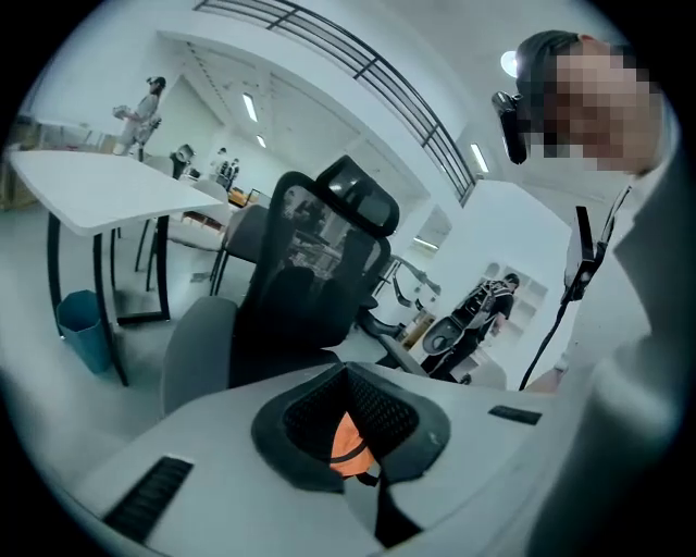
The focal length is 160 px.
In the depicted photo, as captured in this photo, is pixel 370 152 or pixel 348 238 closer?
pixel 348 238

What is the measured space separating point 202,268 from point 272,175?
5696 millimetres

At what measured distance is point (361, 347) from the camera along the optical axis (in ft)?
5.55

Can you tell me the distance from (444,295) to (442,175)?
6.845 ft

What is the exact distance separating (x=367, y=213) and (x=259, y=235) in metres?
0.75

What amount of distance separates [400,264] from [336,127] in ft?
8.71

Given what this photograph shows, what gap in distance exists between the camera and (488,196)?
2392mm

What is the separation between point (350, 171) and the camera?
47.5cm

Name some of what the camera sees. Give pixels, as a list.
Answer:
- blue bin (84,325)
- bag (349,442)
- white table (110,192)

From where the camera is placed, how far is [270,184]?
546.0 centimetres

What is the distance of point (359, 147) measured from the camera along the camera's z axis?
2.58 meters

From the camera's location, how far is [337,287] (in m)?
0.62

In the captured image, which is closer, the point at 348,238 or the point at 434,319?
the point at 348,238

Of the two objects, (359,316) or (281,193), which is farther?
(359,316)

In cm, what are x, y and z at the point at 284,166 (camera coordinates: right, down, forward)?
(-233.1, -419.0, 532.9)

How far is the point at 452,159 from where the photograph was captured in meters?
2.47

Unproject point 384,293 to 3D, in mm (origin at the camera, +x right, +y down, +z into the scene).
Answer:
(484, 201, 2029)

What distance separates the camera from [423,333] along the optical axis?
2.16 m
